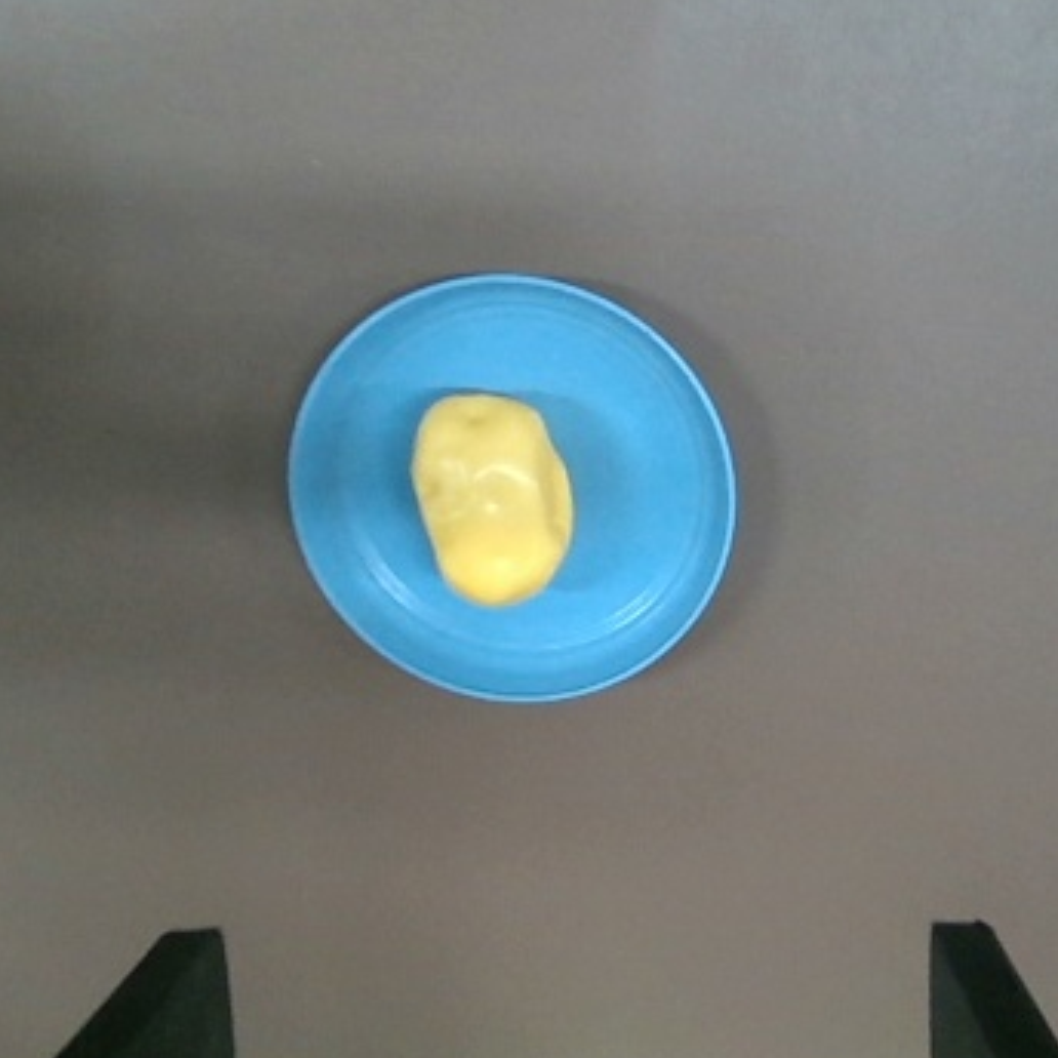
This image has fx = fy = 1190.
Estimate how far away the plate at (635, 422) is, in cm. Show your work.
Physical span ≈ 20.0 cm
Opposite edges: (290, 487), (733, 487)
Apparent span = 733 - 290 = 443 px
Distance = focal length · physical span / apparent span = 1190 · 20.0 / 443 = 53.7 cm
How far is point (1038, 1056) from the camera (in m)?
0.115
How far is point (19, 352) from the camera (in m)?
0.545
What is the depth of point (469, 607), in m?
0.564
